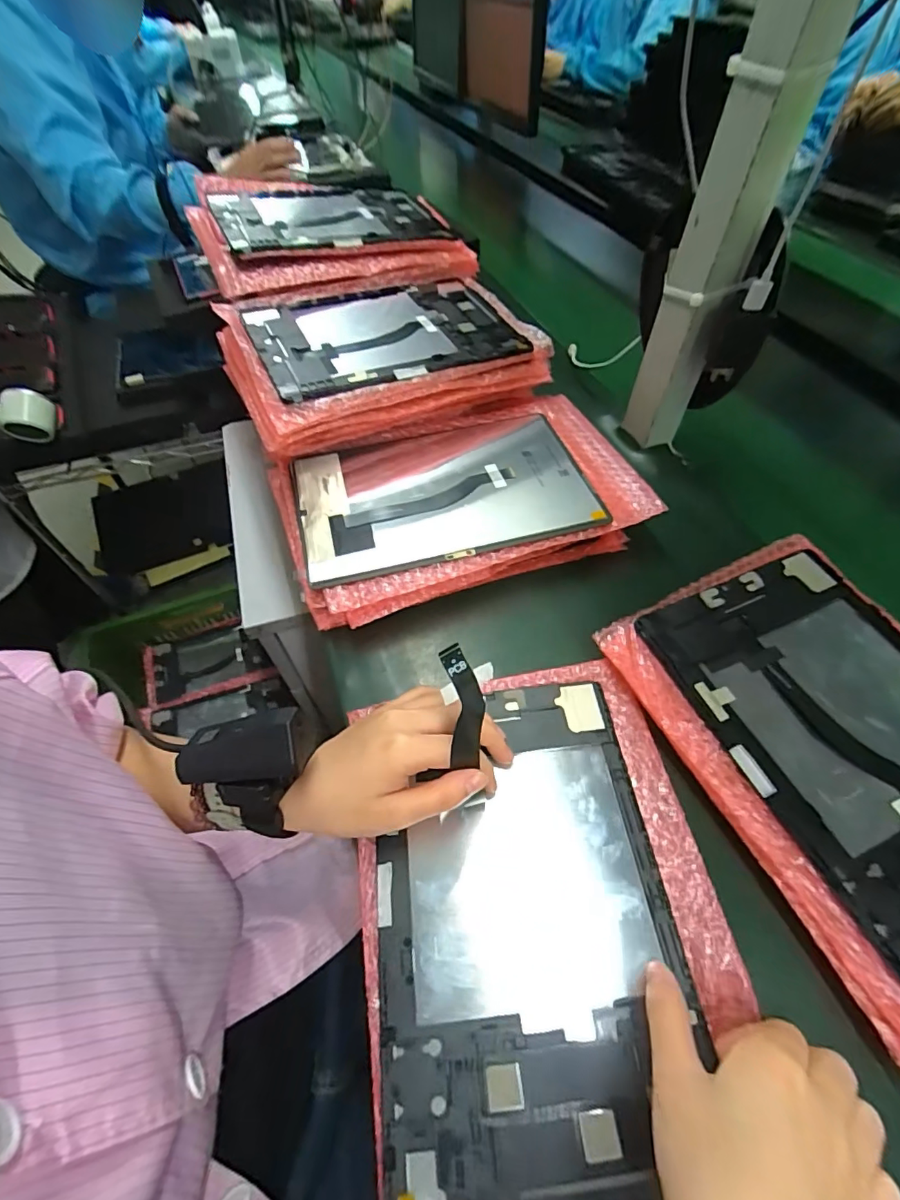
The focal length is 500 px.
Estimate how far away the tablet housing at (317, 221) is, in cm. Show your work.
Edge pixels: (219, 232), (441, 217)
Physical size ≈ 25.9 cm
Apparent size = √((441 - 219)² + (232 - 217)²) = 223 px
Depth = focal length × physical size / apparent size = 500 × 25.9 / 223 = 58.1 cm
